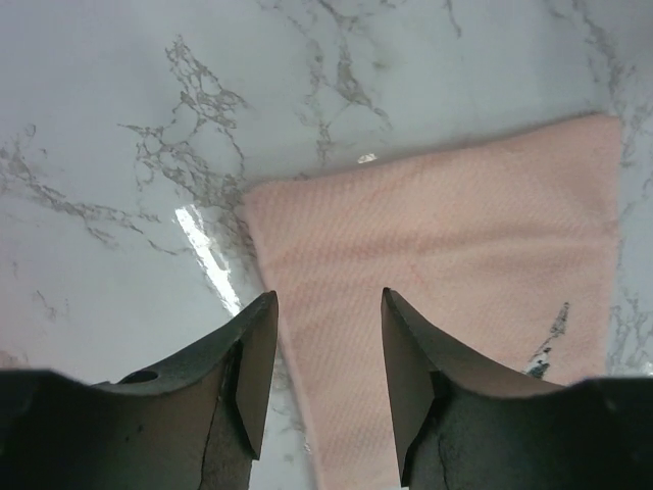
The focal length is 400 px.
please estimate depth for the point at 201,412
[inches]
Approximately 2.5 in
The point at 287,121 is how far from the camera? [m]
Approximately 0.229 m
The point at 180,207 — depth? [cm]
Approximately 23.0 cm
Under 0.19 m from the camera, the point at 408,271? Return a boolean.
False
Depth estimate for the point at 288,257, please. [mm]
Approximately 251 mm
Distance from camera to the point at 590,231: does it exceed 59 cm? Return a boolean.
False
